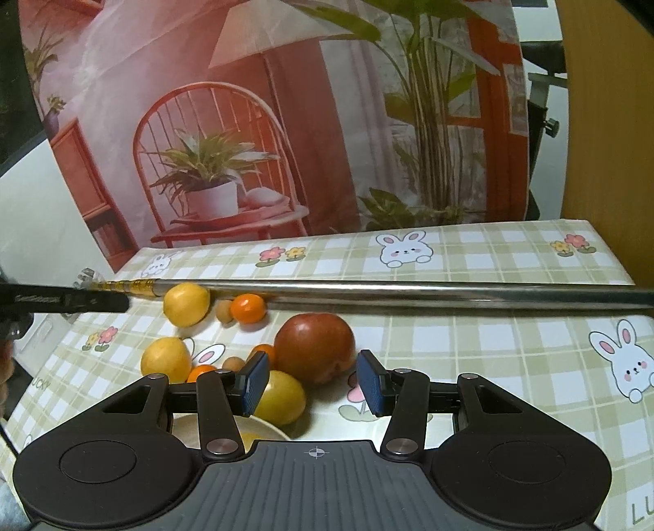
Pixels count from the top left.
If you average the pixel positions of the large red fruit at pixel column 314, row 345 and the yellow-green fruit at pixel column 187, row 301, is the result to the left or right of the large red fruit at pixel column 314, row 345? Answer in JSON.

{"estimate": "left"}

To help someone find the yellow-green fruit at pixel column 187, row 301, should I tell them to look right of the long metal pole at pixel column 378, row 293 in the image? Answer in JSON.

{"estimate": "no"}

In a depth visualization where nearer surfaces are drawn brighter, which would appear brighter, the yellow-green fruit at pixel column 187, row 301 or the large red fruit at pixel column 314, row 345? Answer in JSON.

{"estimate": "the large red fruit"}

